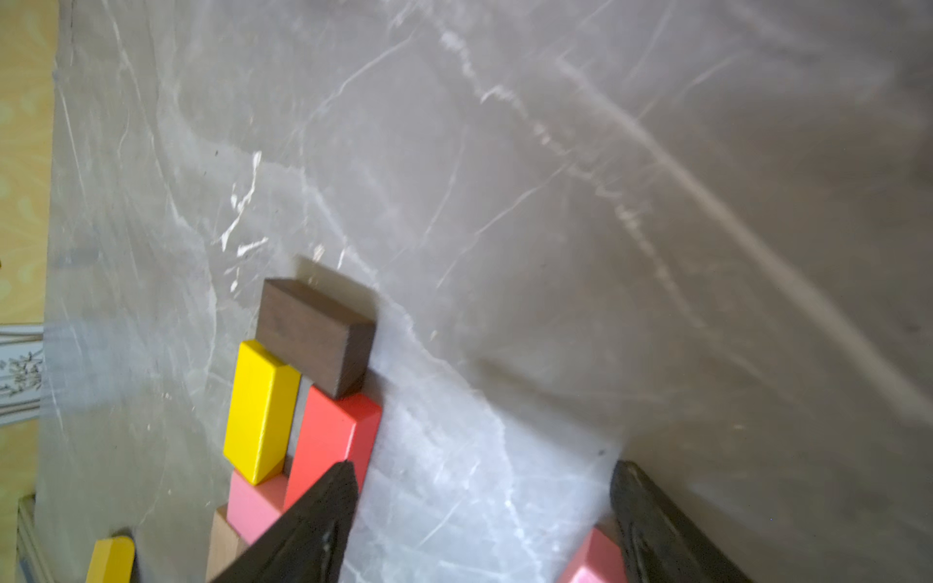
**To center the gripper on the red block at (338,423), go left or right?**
left

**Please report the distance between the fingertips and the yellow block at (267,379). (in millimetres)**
113

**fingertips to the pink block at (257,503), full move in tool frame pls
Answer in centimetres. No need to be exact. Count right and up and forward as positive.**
[-11, -7, 4]

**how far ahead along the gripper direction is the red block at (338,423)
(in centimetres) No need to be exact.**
3

